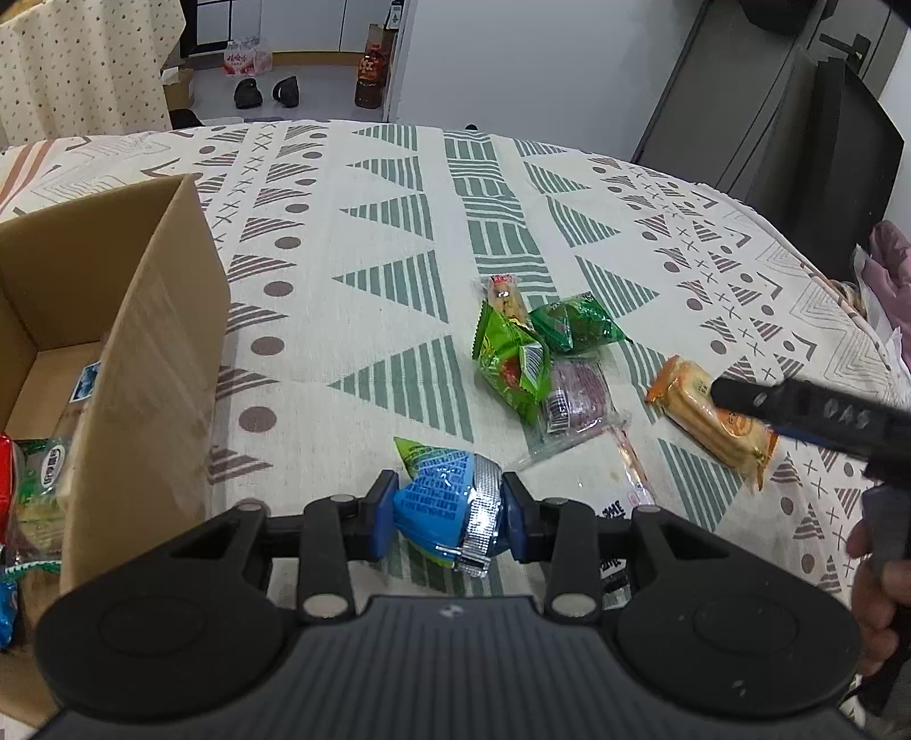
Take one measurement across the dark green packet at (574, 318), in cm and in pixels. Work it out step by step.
Actual size ≈ 3.4 cm
Endpoints: (568, 297), (585, 351)
Size in the image = √((585 - 568)² + (351 - 297)²) = 57 px
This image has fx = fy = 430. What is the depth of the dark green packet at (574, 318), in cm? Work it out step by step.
Distance = focal length × actual size / size in the image = 430 × 3.4 / 57 = 25.6 cm
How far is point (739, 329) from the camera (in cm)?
32.4
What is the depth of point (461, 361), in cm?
24.0
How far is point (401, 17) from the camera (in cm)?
108.9
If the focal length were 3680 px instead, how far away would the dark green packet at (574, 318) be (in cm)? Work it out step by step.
Distance = focal length × actual size / size in the image = 3680 × 3.4 / 57 = 219.5 cm
